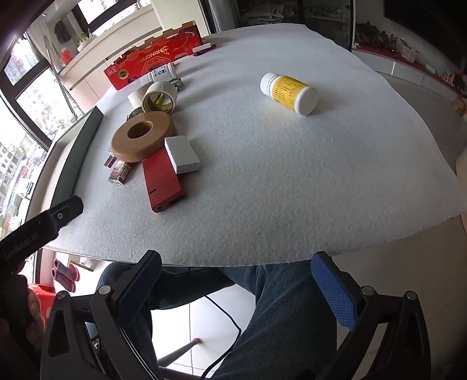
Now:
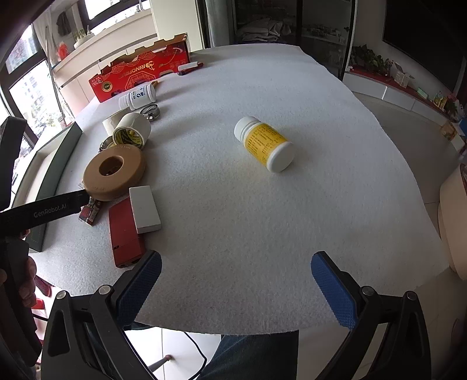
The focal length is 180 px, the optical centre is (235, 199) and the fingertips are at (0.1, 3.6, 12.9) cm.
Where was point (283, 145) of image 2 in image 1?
[307, 88]
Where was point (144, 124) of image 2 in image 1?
[172, 89]
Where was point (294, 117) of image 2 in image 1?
[311, 77]
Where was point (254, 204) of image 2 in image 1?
[288, 140]
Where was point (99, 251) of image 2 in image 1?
[132, 204]
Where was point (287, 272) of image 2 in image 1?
[329, 194]
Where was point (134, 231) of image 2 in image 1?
[172, 172]
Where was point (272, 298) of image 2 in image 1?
[319, 218]
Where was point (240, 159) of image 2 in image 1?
[269, 109]
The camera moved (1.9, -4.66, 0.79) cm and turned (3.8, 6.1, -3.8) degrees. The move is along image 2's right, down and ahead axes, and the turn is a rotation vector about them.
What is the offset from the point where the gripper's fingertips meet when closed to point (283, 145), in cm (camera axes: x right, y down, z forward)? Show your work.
Match in image 1: (307, 88)
Lens distortion: too large to triangulate
Depth ≈ 14.6 cm
Right of the camera ≈ 4.1 cm
Down from the camera ≈ -4.6 cm
From the fingertips = (right, down, depth) - fingertips = (4.1, -4.6, 14.6) - (0.1, 3.6, 12.9) = (4.0, -8.2, 1.7) cm
If I closed now, would that point be between the fingertips? no
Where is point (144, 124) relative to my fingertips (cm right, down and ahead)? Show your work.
Match in image 1: (172, 89)
Lens distortion: too large to triangulate
Depth ≈ 19.5 cm
Right of the camera ≈ -11.7 cm
Down from the camera ≈ -9.7 cm
From the fingertips = (right, down, depth) - fingertips = (-11.7, -9.7, 19.5) - (0.1, 3.6, 12.9) = (-11.8, -13.3, 6.6) cm
If I closed now, would that point be between the fingertips? no
